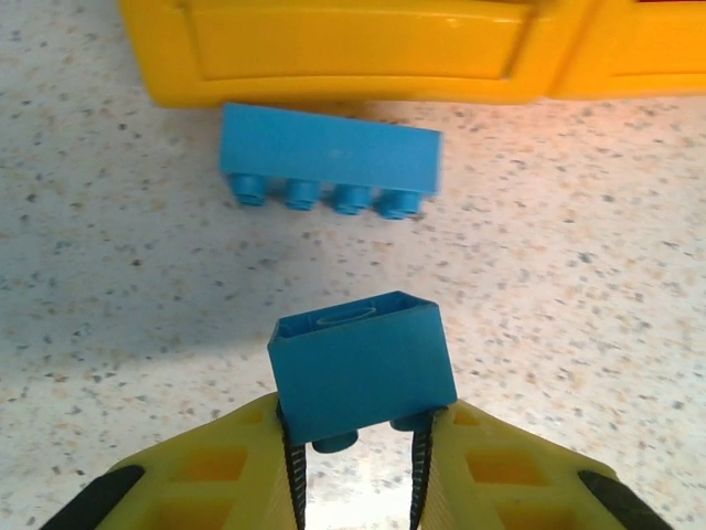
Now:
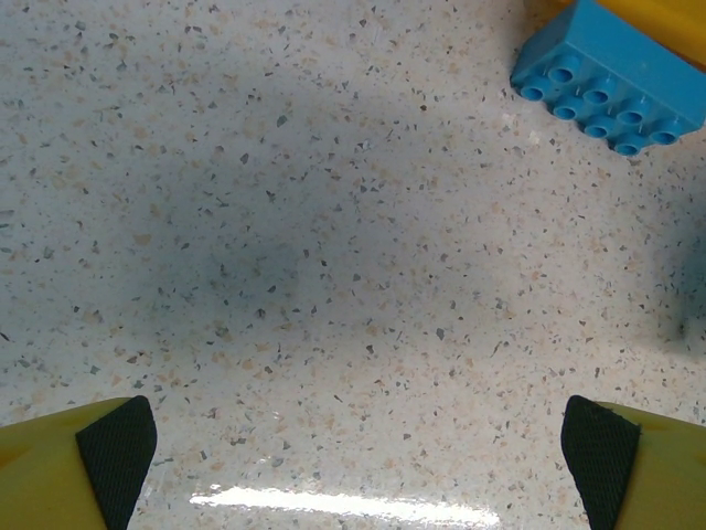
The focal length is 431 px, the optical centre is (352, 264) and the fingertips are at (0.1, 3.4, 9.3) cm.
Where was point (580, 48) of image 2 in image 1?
[247, 168]
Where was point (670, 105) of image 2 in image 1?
[385, 185]
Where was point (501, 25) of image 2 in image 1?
[200, 129]
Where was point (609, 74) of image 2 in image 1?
[298, 180]
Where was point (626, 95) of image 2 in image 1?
[335, 186]
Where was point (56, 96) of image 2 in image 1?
out of view
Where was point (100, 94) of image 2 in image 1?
out of view
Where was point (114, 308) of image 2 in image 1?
out of view
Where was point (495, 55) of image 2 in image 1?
[204, 167]
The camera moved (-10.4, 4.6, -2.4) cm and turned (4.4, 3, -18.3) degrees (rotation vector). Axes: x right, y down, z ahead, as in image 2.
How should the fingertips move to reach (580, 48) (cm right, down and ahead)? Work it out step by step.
In image 1: (247, 168)
Lens distortion: small
Corrected for the turn = (247, 168) rotated by (-4.4, -3, 18.3) degrees = (255, 169)
Shift in x = 255 - 580 = -325 px
Pixels from centre = 255 - 352 = -97 px
Depth = (focal length * move right - pixels from centre * move ahead) / shift = (431 * (-10.4) - (-97) * (-2.4)) / (-325) = (-4482.4 - 232.8) / (-325) = -4715.2 / (-325) = 14.5 cm
Right of the camera ~ 7.8 cm
Down from the camera ~ -7.4 cm
From the fingertips = (right, down, depth) - fingertips = (7.8, -7.4, 14.5) - (0.1, 3.4, 9.3) = (7.7, -10.8, 5.2) cm
If I closed now, would that point be between the fingertips? no
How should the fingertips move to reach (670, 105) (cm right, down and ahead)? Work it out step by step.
In image 1: (385, 185)
Lens distortion: small
Corrected for the turn = (385, 185) rotated by (-4.4, -3, 18.3) degrees = (380, 229)
Shift in x = 380 - 670 = -290 px
Pixels from centre = 380 - 352 = 28 px
Depth = (focal length * move right - pixels from centre * move ahead) / shift = (431 * (-10.4) - 28 * (-2.4)) / (-290) = (-4482.4 - (-67.2)) / (-290) = -4415.2 / (-290) = 15.2 cm
Right of the camera ~ 11.4 cm
Down from the camera ~ -5.7 cm
From the fingertips = (right, down, depth) - fingertips = (11.4, -5.7, 15.2) - (0.1, 3.4, 9.3) = (11.3, -9.1, 5.9) cm
If I closed now, would that point be between the fingertips? no
